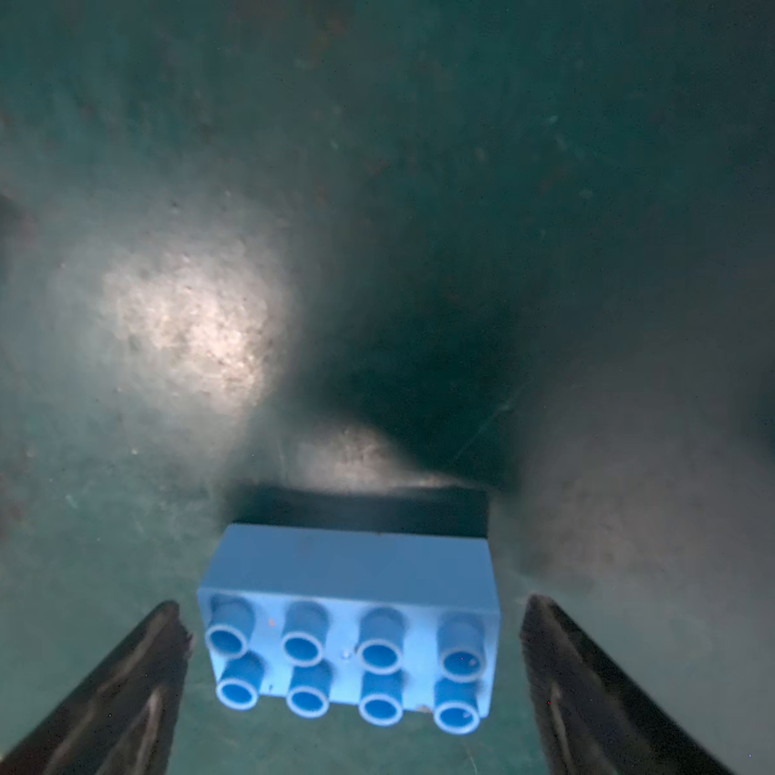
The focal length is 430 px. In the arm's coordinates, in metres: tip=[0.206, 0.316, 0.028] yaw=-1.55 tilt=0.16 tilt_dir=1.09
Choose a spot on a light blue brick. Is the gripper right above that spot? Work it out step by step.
Light blue brick: at (352, 624)
Where the gripper would land: (345, 628)
Gap right in the image ≈ 0.002 m
Gap up in the image ≈ 0.007 m
Image right, in the arm's axes = (cos(yaw), sin(yaw)) = (cos(-1.55), sin(-1.55)) = (0.021, -1.000)
Image up, in the arm's axes = (-sin(yaw), cos(yaw)) = (1.000, 0.021)
Move = gap right · image right + gap up · image up = 0.002 · (0.021, -1.000) + 0.007 · (1.000, 0.021) = (0.007, -0.002) m
Goal = tip + move = (0.206, 0.316) + (0.007, -0.002) = (0.213, 0.314) m
Distance to move = √(0.007² + (-0.002)²) = 0.007 m
Lined up (within 0.02 m)? 0.007 < 0.02, so yes
